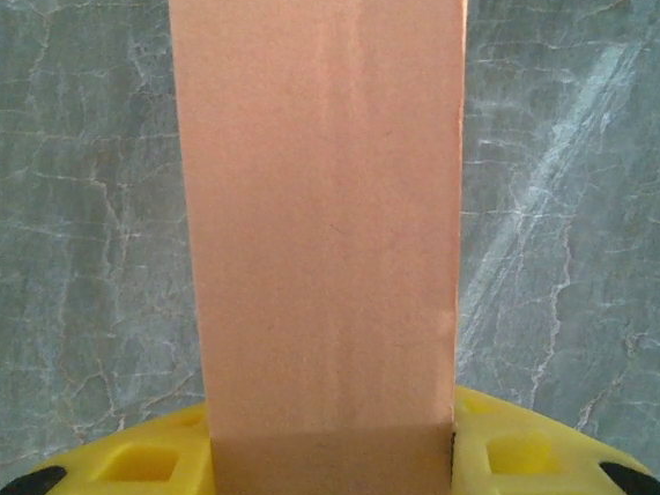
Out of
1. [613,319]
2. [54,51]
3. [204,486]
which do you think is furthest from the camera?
[613,319]

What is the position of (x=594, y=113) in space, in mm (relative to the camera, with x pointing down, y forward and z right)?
(-49, 165, 96)

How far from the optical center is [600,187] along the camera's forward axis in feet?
0.56

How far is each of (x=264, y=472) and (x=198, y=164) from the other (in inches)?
1.93

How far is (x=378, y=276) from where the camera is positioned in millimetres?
67

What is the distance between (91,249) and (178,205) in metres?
0.04

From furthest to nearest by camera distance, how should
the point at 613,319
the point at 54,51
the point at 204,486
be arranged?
the point at 613,319, the point at 54,51, the point at 204,486

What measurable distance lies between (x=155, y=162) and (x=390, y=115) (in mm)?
126

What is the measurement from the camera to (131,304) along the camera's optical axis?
0.17m

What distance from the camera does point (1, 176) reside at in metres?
0.16

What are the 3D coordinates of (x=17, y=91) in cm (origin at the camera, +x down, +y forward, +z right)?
(-5.5, 15.7, -11.1)

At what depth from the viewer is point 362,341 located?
0.07 meters

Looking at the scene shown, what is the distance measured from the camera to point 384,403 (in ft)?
0.23

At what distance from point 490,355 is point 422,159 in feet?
0.47

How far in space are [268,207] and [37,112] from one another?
0.14m

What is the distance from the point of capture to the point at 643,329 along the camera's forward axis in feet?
0.60

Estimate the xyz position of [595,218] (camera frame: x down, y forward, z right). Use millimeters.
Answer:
(-11, 173, 101)

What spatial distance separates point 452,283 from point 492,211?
11.4cm

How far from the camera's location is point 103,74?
0.16m

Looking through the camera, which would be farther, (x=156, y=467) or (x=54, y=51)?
(x=54, y=51)

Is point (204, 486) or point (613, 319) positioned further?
point (613, 319)

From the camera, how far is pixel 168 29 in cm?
15.5
